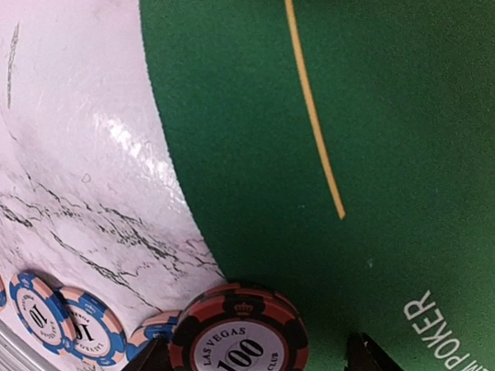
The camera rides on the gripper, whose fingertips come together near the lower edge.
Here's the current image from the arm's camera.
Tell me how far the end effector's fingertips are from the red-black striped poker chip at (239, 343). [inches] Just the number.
0.7
